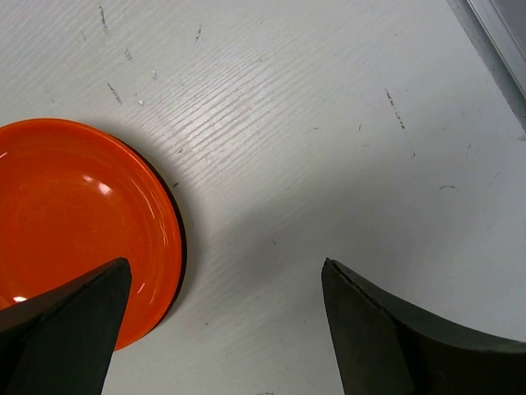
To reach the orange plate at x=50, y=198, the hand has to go left.
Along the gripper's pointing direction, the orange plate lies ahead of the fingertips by 7.7 cm.
